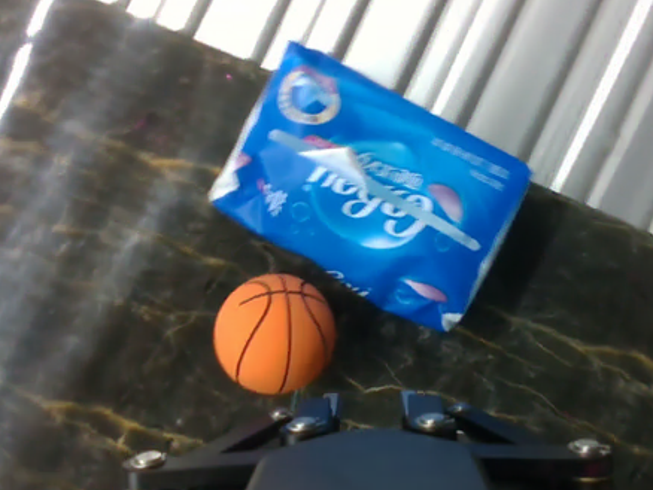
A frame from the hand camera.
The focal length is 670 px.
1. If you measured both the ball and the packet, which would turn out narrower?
the ball
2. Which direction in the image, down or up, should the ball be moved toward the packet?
up
